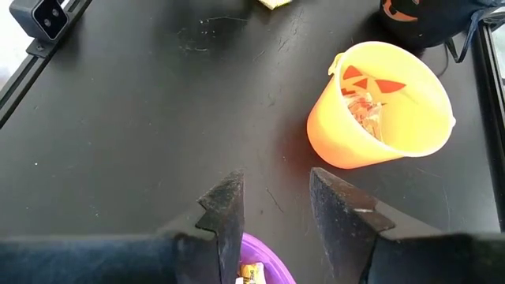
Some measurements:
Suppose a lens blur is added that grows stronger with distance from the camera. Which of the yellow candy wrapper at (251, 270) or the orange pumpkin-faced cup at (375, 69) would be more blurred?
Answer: the orange pumpkin-faced cup
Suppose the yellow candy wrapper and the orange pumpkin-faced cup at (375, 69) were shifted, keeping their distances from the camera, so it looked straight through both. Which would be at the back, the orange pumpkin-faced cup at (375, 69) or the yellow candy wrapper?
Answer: the orange pumpkin-faced cup
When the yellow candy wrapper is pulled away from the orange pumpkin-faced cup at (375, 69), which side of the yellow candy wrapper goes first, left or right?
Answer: left
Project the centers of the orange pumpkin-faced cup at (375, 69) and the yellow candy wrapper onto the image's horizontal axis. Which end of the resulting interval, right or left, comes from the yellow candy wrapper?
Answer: left
